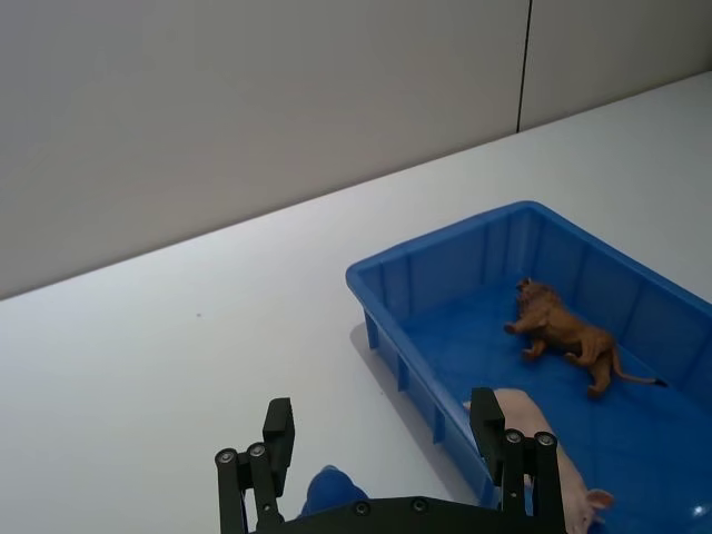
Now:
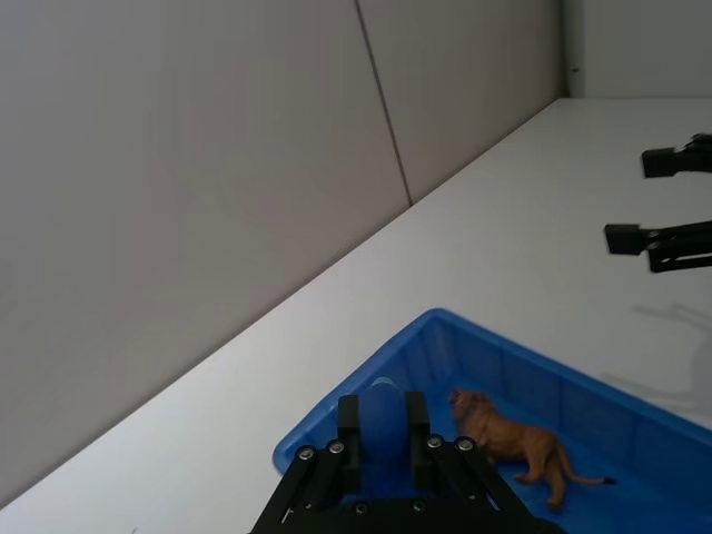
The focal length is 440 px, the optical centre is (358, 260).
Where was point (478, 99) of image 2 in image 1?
[627, 41]
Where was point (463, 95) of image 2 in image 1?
[612, 30]
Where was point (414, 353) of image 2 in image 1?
[496, 235]
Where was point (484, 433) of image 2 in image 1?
[546, 316]
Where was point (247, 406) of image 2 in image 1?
[319, 252]
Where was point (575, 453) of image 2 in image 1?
[628, 362]
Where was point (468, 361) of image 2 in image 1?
[546, 259]
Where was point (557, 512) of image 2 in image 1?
[595, 399]
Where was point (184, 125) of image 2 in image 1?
out of view
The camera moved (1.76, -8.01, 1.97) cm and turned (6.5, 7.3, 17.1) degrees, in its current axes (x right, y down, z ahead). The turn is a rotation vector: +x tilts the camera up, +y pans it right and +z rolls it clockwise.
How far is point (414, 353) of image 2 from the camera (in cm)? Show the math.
In image 1: (496, 235)
Lens distortion: small
Corrected for the turn = (496, 235) rotated by (-6.5, -7.3, -17.1) degrees = (431, 254)
Shift in y = 254 - 353 = -99 px
Pixels from centre = 254 - 260 = -6 px
Depth = (focal length * move down - pixels from centre * move ahead) / shift = (440 * (-8.01) - (-6) * 1.97) / (-99) = (-3524.4 - (-11.82)) / (-99) = -3512.58 / (-99) = 35.5 cm
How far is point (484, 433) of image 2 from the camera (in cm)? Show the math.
In image 1: (546, 316)
Lens distortion: small
Corrected for the turn = (546, 316) rotated by (-6.5, -7.3, -17.1) degrees = (501, 315)
Shift in y = 315 - 433 = -118 px
Pixels from centre = 315 - 260 = 55 px
Depth = (focal length * move down - pixels from centre * move ahead) / shift = (440 * (-8.01) - 55 * 1.97) / (-118) = (-3524.4 - 108.35) / (-118) = -3632.75 / (-118) = 30.8 cm
